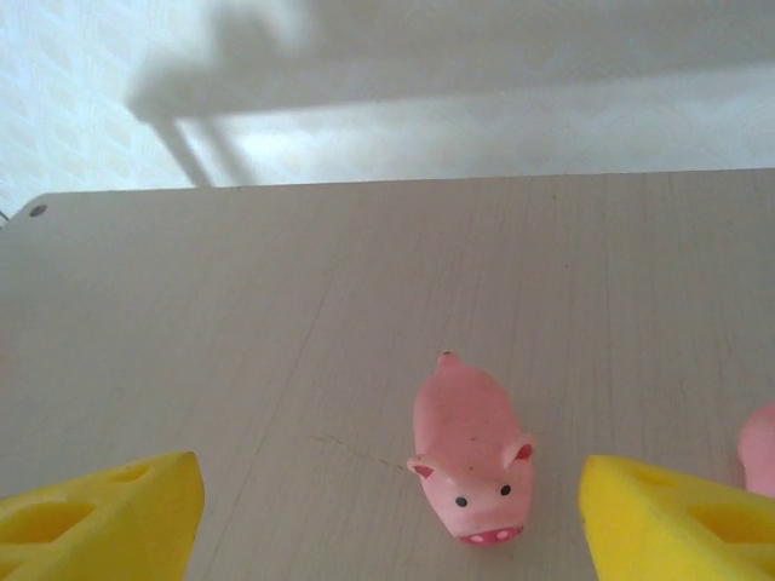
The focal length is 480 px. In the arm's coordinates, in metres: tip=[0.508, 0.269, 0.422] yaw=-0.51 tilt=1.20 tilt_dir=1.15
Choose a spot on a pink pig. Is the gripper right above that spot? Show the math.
Pink pig: pixel (472, 462)
Going straight down, the gripper lands at: (434, 554)
Error right in the picture ≈ 0.014 m
Error up in the picture ≈ 0.014 m
Picture right, in the arm's axes = (cos(yaw), sin(yaw)) = (cos(-0.51), sin(-0.51)) = (0.873, -0.488)
Picture up, in the arm's axes = (-sin(yaw), cos(yaw)) = (0.488, 0.873)
Move = error right · picture right + error up · picture up = 0.014 · (0.873, -0.488) + 0.014 · (0.488, 0.873) = (0.019, 0.005) m
Goal = tip + move = (0.508, 0.269) + (0.019, 0.005) = (0.527, 0.274) m
Distance to move = √(0.019² + 0.005²) = 0.01965 m
Lined up (within 0.02 m)? 0.01965 < 0.02, so yes
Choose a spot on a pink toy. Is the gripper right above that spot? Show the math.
Pink toy: pixel (757, 436)
Going straight down, the gripper lands at: (434, 554)
Error right in the picture ≈ 0.083 m
Error up in the picture ≈ 0.016 m
Picture right, in the arm's axes = (cos(yaw), sin(yaw)) = (cos(-0.51), sin(-0.51)) = (0.873, -0.488)
Picture up, in the arm's axes = (-sin(yaw), cos(yaw)) = (0.488, 0.873)
Move = error right · picture right + error up · picture up = 0.083 · (0.873, -0.488) + 0.016 · (0.488, 0.873) = (0.080, -0.027) m
Goal = tip + move = (0.508, 0.269) + (0.080, -0.027) = (0.588, 0.242) m
Distance to move = √(0.080² + (-0.027)²) = 0.084 m
Lined up (within 0.02 m)? 0.084 ≥ 0.02, so no
